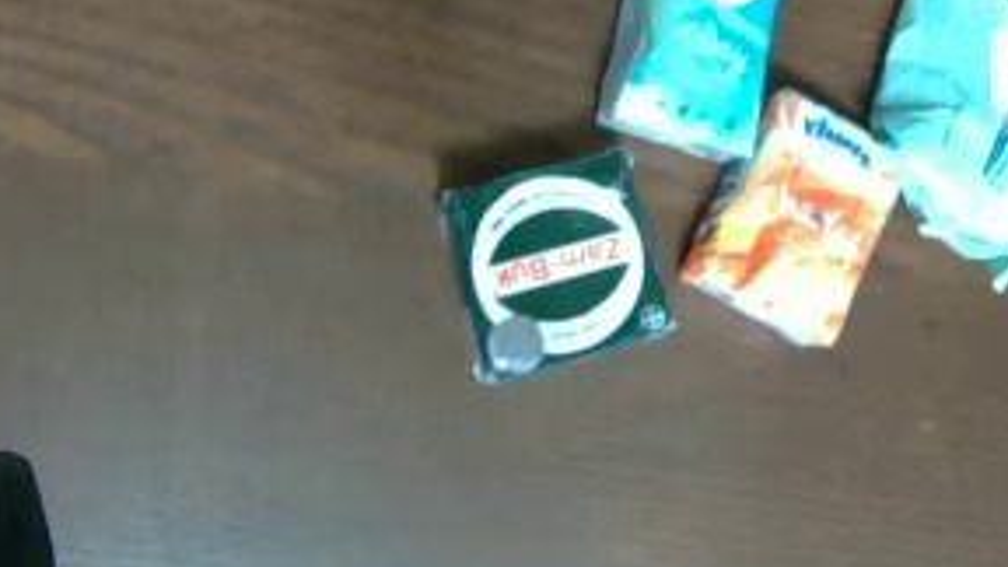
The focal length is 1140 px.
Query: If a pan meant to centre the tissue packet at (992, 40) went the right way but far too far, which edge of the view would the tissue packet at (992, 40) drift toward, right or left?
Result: left
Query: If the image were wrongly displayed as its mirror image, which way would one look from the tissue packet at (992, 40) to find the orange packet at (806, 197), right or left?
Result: right
